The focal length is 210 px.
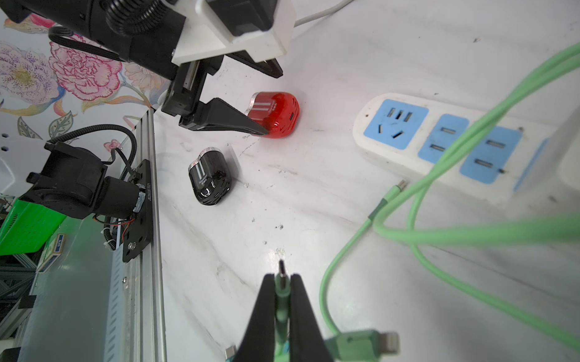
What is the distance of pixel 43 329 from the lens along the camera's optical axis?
1.452ft

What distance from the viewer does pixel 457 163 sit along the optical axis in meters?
0.13

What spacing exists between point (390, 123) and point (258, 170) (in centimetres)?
15.5

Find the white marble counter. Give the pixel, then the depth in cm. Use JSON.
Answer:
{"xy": [313, 203], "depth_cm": 20.3}

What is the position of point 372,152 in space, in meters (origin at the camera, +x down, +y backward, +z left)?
(-0.021, -0.162, -0.063)

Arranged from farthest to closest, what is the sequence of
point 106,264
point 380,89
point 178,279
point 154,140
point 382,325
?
1. point 154,140
2. point 106,264
3. point 178,279
4. point 380,89
5. point 382,325

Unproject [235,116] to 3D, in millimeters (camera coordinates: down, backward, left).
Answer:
(-57, -190, 52)

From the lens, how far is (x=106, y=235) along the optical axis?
0.41 meters

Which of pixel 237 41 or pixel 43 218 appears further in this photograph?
pixel 43 218

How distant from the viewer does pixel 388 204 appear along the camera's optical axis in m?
0.17

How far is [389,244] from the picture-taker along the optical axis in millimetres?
160

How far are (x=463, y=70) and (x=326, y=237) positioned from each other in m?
0.17

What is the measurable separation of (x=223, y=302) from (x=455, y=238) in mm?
212

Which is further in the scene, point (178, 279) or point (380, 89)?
point (178, 279)

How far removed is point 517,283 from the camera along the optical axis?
0.12 metres

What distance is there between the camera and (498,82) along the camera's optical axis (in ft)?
0.51

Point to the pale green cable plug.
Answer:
(281, 268)

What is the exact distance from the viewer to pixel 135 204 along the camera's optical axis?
365 mm

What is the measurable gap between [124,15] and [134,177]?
36.9cm

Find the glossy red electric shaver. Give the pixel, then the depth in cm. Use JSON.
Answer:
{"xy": [280, 123], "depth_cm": 22.3}
